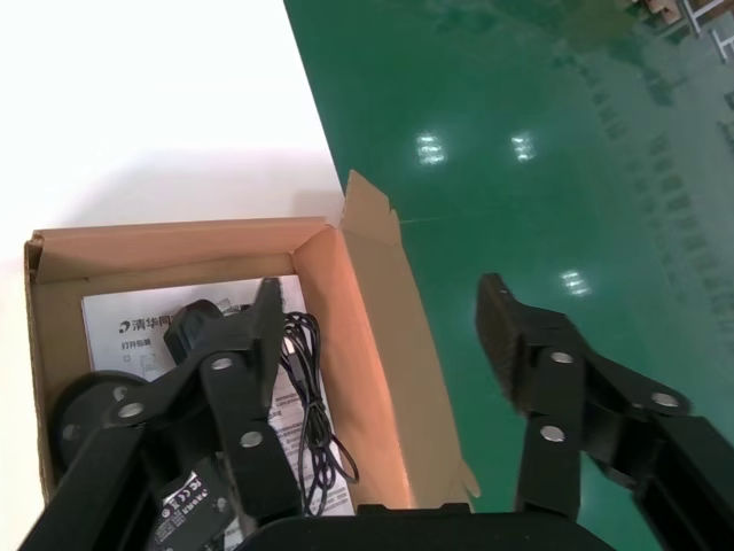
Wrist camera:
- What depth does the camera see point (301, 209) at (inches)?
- Roughly 15.6 inches
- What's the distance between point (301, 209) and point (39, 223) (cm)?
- Roughly 18.1 centimeters
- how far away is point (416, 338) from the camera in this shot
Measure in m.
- Roughly 0.437 meters
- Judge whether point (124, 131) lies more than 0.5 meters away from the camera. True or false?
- False
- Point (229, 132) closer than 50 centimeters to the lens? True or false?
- True
